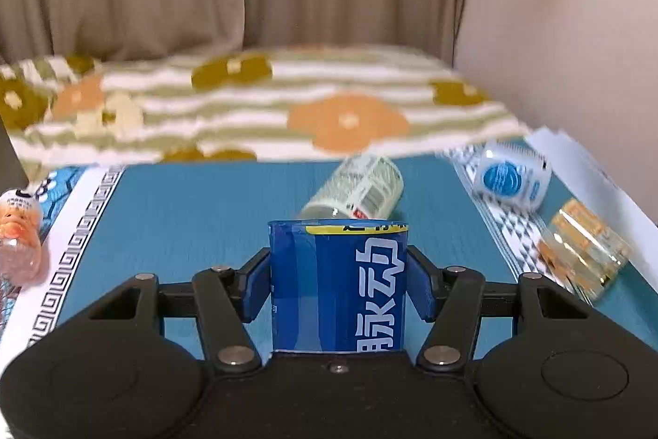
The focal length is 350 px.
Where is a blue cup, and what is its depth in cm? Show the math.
Location: (337, 274)
Edge pixels: (271, 285), (405, 285)
Size in the image = 405 - 271 = 134 px
Actual size ≈ 5.1 cm
Depth = focal length × actual size / size in the image = 350 × 5.1 / 134 = 13.3 cm
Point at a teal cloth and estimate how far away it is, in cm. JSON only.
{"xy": [173, 221], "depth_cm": 30.0}
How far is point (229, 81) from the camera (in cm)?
96.4
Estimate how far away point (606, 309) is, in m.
0.226
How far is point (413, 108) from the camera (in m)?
0.870
